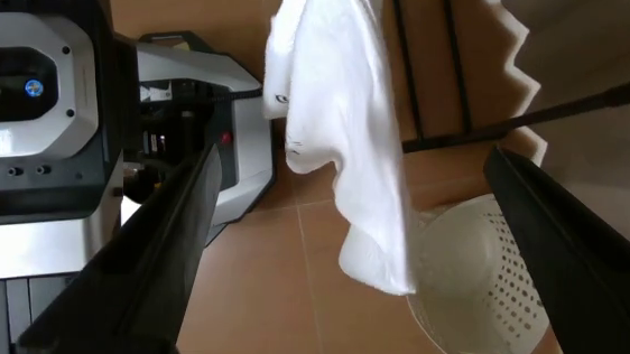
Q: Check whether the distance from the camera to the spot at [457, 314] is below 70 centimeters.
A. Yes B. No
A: B. No
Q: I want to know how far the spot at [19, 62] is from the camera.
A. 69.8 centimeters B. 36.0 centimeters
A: B. 36.0 centimeters
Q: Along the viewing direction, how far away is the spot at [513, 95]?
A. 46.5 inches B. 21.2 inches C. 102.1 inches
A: A. 46.5 inches
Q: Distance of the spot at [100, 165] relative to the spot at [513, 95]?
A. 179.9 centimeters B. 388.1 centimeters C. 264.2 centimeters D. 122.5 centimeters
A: D. 122.5 centimeters
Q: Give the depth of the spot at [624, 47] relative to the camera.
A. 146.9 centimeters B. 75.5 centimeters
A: B. 75.5 centimeters
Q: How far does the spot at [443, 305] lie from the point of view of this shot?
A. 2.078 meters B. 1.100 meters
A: B. 1.100 meters
